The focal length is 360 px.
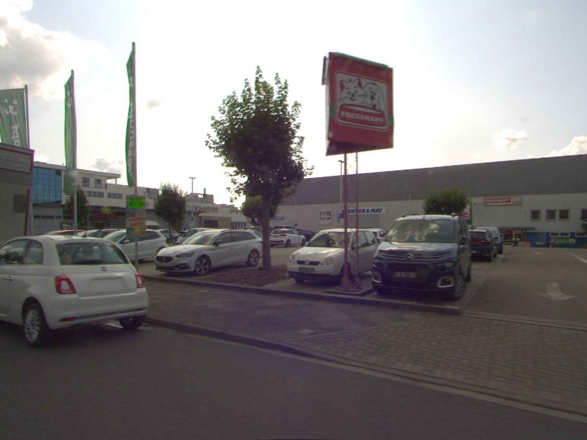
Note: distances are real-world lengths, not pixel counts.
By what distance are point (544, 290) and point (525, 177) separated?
53906 mm

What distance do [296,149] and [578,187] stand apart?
180 ft

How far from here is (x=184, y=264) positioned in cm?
1141

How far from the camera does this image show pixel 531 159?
53.2 metres

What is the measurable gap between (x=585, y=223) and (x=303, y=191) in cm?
4612

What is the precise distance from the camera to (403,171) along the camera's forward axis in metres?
63.3

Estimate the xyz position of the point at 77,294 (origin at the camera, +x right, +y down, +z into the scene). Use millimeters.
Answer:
(-2981, 986, 4971)

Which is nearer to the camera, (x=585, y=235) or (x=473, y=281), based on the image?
(x=473, y=281)

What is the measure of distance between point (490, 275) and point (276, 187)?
24.1 feet

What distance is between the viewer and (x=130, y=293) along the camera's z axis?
5.59 metres

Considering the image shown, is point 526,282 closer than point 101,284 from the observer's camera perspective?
No

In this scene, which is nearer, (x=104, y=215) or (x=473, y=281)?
(x=473, y=281)

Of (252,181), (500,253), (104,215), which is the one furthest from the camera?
(104,215)

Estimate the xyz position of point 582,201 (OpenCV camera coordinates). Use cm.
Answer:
(4017, -246, 4998)

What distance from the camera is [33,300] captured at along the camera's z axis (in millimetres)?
5095

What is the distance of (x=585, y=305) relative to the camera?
6856 mm

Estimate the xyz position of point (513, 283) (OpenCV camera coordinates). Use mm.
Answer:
(5974, 1667, 9703)

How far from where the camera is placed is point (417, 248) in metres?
7.38

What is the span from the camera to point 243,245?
13.6m

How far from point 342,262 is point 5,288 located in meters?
6.79

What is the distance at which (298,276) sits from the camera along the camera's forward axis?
946 centimetres

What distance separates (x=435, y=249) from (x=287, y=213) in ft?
227

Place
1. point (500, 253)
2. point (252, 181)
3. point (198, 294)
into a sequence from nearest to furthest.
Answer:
point (198, 294) → point (252, 181) → point (500, 253)
